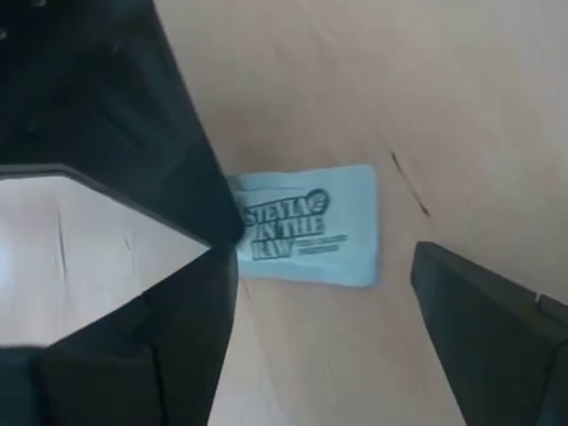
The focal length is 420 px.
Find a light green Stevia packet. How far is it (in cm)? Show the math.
Position in the image: (308, 227)
Edge pixels: (302, 170), (305, 282)
Size in pixels = √((305 − 302)² + (282 − 170)²) = 112 px
Real size ≈ 3.4 cm
Depth = focal length × real size / size in pixels = 420 × 3.4 / 112 = 12.8 cm
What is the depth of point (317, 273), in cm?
12.3
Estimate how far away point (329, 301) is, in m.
0.120
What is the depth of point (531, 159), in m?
0.097
